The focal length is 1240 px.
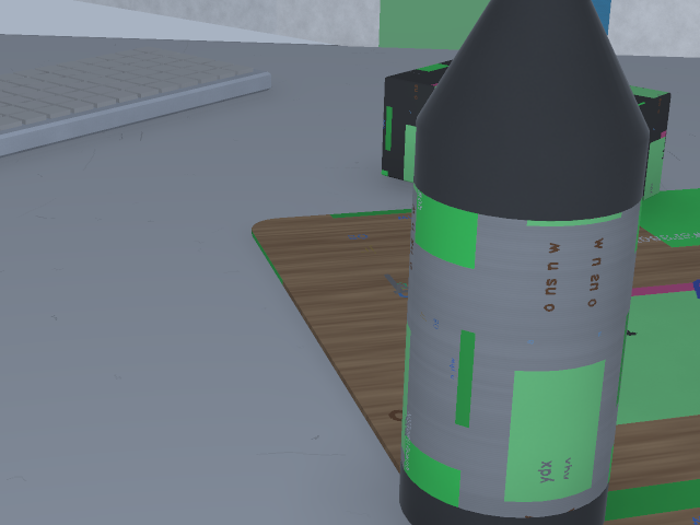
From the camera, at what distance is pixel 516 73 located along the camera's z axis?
0.321m

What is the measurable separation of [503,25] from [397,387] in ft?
0.581

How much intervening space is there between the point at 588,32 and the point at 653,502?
15.6 centimetres

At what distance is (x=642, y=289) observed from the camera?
1.839 feet

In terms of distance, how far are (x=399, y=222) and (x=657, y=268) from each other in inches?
5.21

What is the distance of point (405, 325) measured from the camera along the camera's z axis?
0.516m

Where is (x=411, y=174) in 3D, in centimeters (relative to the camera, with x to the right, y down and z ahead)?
(3.5, -5.0, 69.8)

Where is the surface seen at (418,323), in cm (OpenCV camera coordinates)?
(2.0, 1.7, 35.5)

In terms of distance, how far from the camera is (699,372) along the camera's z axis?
482mm

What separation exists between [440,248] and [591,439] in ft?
0.235

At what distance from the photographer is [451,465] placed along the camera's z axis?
35.7 cm

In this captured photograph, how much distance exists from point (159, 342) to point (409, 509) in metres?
0.161

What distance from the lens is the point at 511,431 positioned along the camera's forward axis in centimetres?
34.6

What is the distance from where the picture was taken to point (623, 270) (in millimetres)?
341

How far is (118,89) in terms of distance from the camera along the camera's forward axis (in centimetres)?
83.5

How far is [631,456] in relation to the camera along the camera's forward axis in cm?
42.0

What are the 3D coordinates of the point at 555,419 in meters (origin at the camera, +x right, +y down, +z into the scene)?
(0.057, 0.044, 0.345)

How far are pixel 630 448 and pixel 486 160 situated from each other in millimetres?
150

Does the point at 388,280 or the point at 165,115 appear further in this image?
the point at 165,115
